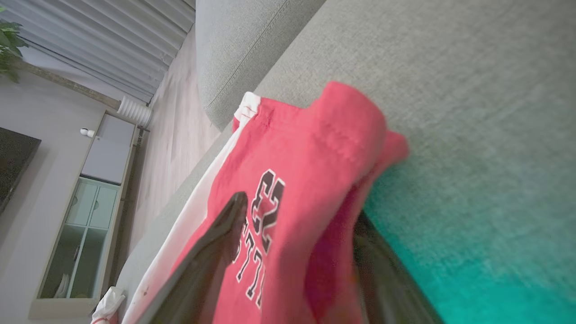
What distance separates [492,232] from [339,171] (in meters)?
0.05

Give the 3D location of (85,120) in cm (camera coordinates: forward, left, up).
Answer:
(260.1, 246.5, 72.5)

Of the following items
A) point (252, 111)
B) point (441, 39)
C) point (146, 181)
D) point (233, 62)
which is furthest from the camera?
point (146, 181)

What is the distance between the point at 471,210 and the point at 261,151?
0.336 ft

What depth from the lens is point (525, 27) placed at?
7.1cm

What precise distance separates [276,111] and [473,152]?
0.10 m

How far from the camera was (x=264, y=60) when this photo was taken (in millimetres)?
379

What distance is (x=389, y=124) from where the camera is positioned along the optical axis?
0.10 meters

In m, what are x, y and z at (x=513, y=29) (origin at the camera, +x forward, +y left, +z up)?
(0.074, -0.080, 0.054)

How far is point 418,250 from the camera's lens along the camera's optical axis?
75 millimetres

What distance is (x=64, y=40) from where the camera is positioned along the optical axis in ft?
8.74

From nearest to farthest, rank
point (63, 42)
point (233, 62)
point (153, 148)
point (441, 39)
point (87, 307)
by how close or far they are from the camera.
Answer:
1. point (441, 39)
2. point (233, 62)
3. point (87, 307)
4. point (153, 148)
5. point (63, 42)

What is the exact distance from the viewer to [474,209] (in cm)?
6.8

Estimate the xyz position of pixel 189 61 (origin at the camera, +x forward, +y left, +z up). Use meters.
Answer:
(2.291, 1.033, 1.238)

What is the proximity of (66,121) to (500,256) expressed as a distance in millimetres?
3580

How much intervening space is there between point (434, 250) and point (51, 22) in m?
4.29

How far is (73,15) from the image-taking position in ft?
8.25

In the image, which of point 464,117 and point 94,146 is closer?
point 464,117

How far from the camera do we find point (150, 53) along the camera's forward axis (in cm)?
307.0

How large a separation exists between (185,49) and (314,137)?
10.956 ft

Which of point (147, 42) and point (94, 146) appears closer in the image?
point (94, 146)

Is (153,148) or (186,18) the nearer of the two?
(153,148)

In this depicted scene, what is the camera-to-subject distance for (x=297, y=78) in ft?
0.55
